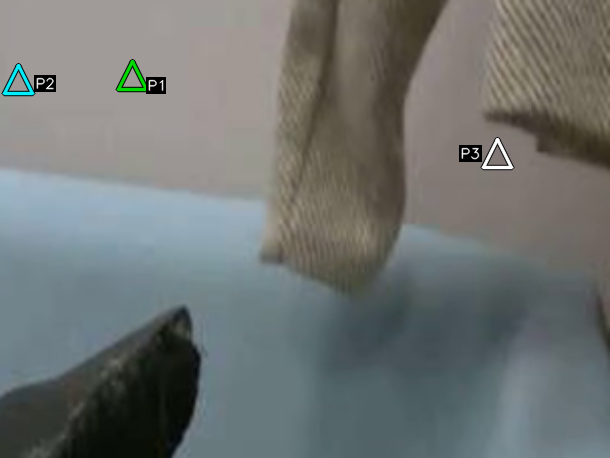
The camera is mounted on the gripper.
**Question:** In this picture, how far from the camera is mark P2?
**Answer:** ~822 millimetres

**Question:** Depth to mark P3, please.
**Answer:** ~725 millimetres

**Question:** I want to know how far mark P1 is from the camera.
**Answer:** ~801 millimetres

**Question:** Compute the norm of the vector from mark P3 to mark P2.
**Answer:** ~494 millimetres

